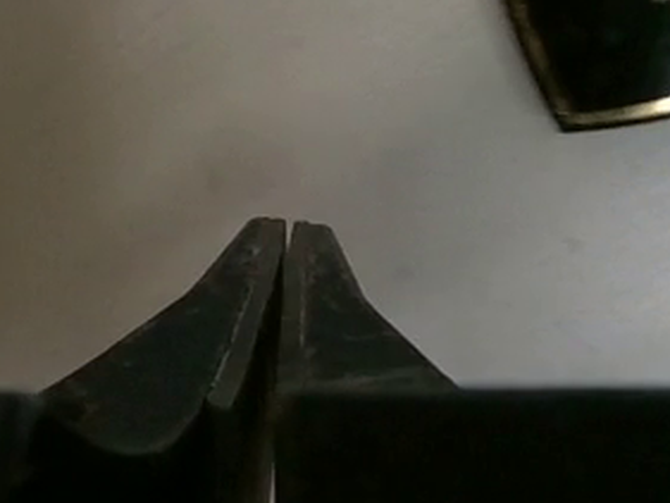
Is the spot at pixel (399,246) more remote from the camera than the spot at pixel (313,332)? Return a boolean.
Answer: true
Camera-to-spot at pixel (36,323) range? Answer in inches.
Answer: 10.3
From the camera, how far is the spot at pixel (609,218)? Answer in inches.
Answer: 8.3
Work out how far the spot at pixel (392,230) is from the camera's viewpoint. Answer in inches.
Answer: 8.9
Checking: how far is the spot at pixel (79,160) from my camera right now? Answer in inches.
Answer: 9.6
